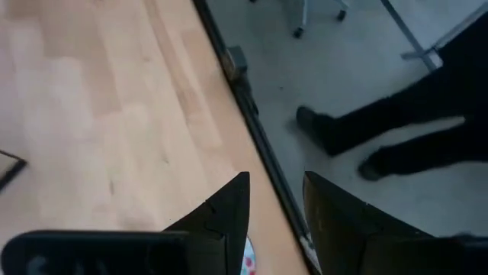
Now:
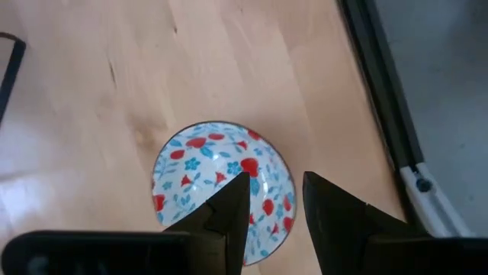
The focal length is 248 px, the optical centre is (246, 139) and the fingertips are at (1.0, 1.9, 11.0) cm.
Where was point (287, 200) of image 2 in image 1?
[247, 263]
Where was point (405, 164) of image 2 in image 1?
[301, 235]
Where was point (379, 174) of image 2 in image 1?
[290, 244]
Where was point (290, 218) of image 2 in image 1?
[253, 270]
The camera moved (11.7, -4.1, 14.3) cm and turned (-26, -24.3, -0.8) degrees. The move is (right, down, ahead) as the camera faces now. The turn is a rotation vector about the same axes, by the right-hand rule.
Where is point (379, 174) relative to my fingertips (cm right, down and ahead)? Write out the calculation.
Same point in image 1: (290, 244)
Lens distortion: small
With the camera's turn undone = (290, 244) rotated by (26, 24.3, 0.8) degrees = (406, 133)
Shift in y = 133 - 174 = -41 px
Pixels from centre = 133 - 139 = -6 px
Depth = (focal length * move down - pixels from centre * move ahead) / shift = (248 * (-4.1) - (-6) * 14.3) / (-41) = (-1016.8 - (-85.8)) / (-41) = -931 / (-41) = 22.7 cm
Right of the camera ~ 12.3 cm
Down from the camera ~ 3.3 cm
From the fingertips = (right, down, depth) - fingertips = (12.3, 3.3, 22.7) - (1.0, 1.9, 11.0) = (11.3, 1.4, 11.7) cm
Is that point where the fingertips would close? no
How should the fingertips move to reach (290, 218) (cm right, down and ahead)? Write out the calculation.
Same point in image 1: (253, 270)
Lens distortion: small
With the camera's turn undone = (253, 270) rotated by (26, 24.3, 0.8) degrees = (359, 153)
Shift in x = 359 - 290 = 69 px
Pixels from centre = 359 - 246 = 113 px
Depth = (focal length * move right - pixels from centre * move ahead) / shift = (248 * 11.7 - 113 * 14.3) / 69 = (2901.6 - 1615.9) / 69 = 1285.7 / 69 = 18.6 cm
Right of the camera = (x - centre x) * depth / focal length = (290 - 246) * 18.6 / 248 = 3.3 cm
Down from the camera = (y - centre y) * depth / focal length = (218 - 139) * 18.6 / 248 = 5.9 cm
From the fingertips = (right, down, depth) - fingertips = (3.3, 5.9, 18.6) - (1.0, 1.9, 11.0) = (2.3, 4.0, 7.6) cm
Is that point where the fingertips would close? no
